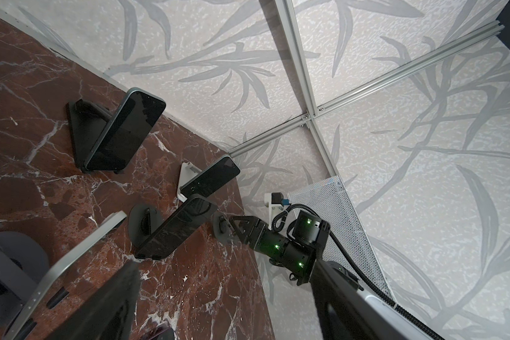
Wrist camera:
- If the photo were flipped upside down, which of the back phone seen at 139,110 or the dark phone seen at 197,210 would end up nearer the top edge?
- The dark phone.
- If the arm jogs its gripper a bit to the left in the camera image, does that move it toward or away from the dark phone seen at 197,210?
- Toward.
